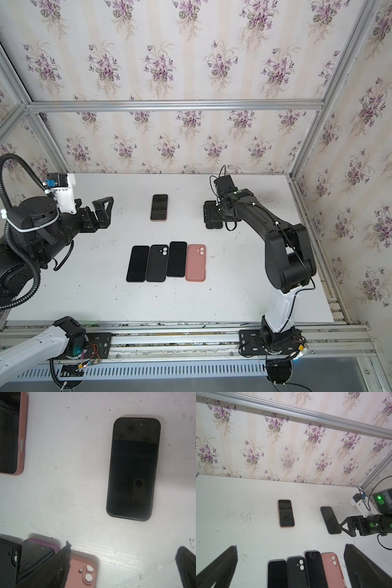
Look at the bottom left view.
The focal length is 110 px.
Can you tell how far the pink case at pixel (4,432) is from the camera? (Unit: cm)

24.7 cm

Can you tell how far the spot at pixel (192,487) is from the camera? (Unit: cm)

14.4 cm

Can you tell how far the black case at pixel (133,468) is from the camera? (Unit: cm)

17.0 cm

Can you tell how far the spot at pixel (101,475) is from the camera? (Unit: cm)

19.6 cm

